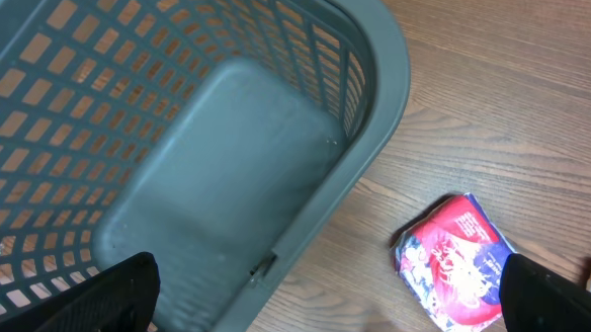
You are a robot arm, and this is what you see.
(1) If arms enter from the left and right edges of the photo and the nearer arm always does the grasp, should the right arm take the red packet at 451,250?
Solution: yes
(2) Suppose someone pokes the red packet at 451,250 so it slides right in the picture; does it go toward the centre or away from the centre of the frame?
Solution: away from the centre
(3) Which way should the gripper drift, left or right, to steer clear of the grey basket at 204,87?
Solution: right
